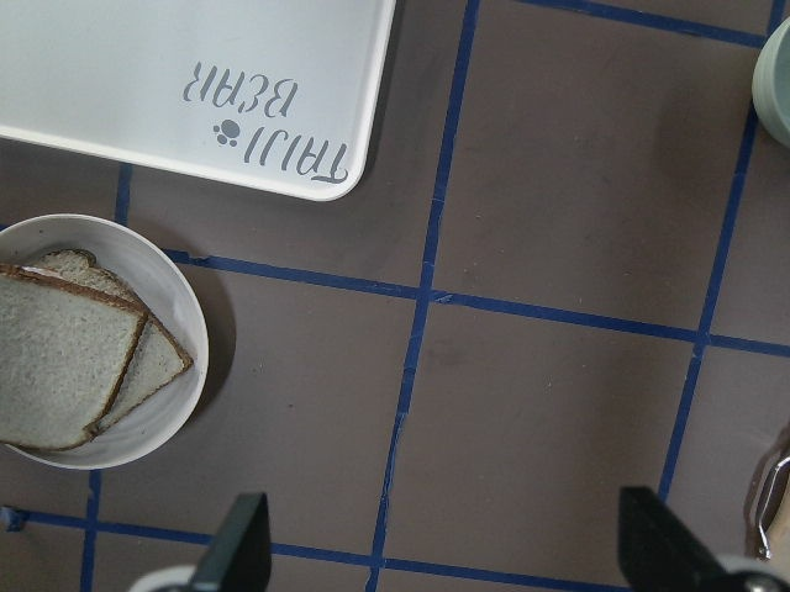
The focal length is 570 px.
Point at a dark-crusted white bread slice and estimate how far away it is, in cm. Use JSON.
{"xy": [69, 336], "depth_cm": 43.6}
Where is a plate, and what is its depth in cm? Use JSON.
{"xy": [130, 255], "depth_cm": 44.1}
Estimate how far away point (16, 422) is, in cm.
44.4
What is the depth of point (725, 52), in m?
0.445
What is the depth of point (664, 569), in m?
0.121
